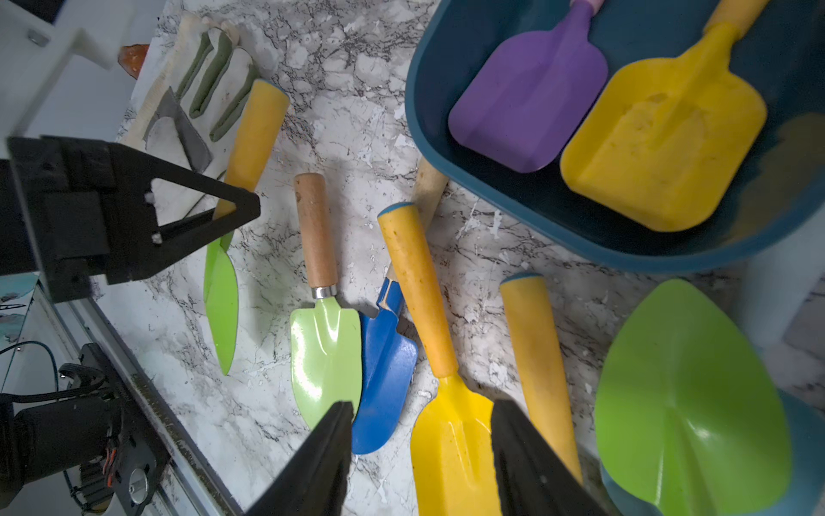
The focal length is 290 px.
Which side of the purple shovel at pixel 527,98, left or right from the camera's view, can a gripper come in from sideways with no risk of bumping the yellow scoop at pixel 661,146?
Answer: Left
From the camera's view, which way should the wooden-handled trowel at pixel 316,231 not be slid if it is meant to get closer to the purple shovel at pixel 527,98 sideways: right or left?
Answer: Left
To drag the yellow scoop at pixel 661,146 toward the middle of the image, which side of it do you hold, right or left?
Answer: Left
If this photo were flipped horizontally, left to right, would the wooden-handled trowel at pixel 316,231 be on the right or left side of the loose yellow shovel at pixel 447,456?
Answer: Right
